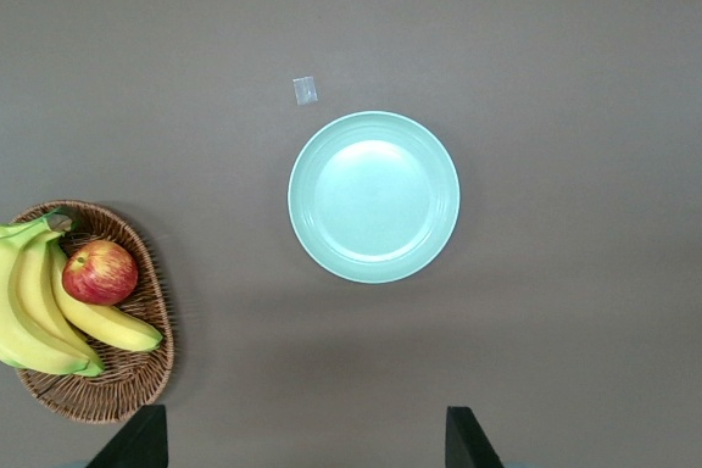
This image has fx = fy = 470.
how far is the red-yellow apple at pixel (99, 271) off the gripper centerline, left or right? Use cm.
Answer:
That's 25.8 cm left.
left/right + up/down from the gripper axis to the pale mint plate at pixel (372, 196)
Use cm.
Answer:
You'd move 5.1 cm right and 7.6 cm up.
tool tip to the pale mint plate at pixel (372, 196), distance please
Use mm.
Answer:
My estimate: 416 mm.
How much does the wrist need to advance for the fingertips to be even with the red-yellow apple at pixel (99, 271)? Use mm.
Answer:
It's 363 mm.
